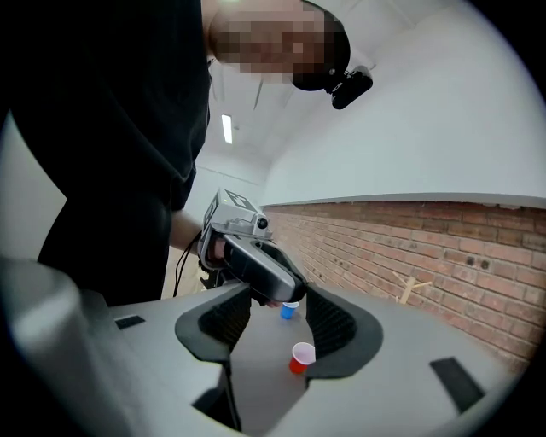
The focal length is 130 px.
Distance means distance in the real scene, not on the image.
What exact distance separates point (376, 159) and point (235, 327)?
0.883 meters

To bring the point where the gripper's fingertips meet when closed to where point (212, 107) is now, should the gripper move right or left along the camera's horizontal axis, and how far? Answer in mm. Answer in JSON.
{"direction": "left", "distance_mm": 1452}

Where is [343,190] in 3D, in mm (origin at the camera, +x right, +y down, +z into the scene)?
(457, -206, 811)

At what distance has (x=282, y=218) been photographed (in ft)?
6.508

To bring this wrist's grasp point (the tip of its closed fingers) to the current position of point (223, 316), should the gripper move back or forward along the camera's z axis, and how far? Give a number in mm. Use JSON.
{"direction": "back", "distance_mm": 48}

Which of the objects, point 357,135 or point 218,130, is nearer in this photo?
point 357,135

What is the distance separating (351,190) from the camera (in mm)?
748

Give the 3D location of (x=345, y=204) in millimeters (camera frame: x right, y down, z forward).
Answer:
(534, -129, 931)

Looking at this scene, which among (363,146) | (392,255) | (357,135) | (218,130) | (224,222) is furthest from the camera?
(218,130)

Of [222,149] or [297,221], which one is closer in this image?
[297,221]

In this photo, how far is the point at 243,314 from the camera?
0.267 feet

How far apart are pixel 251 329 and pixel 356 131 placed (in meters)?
1.263

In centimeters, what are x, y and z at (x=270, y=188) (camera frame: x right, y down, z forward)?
(-10.3, -63.0, 243.5)

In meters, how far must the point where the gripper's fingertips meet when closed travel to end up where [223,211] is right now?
0.094

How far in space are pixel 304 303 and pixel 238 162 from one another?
3699 mm

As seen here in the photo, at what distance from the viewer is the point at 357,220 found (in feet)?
2.617

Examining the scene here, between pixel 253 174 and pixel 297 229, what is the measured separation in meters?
2.619

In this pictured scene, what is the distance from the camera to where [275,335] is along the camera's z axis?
1.168 ft

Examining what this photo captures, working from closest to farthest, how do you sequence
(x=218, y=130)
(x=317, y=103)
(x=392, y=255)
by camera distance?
(x=392, y=255) → (x=317, y=103) → (x=218, y=130)

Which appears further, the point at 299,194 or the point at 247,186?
the point at 247,186

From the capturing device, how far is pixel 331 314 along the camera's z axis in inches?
2.61

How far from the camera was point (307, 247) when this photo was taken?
4.177 ft

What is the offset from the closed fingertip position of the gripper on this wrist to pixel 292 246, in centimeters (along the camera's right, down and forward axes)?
(20.3, 25.8, 145.6)

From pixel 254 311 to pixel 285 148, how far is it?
2.440 metres

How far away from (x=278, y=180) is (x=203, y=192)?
2310mm

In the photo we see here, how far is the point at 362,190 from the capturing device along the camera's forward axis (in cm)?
66.3

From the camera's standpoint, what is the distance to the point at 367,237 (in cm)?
70.6
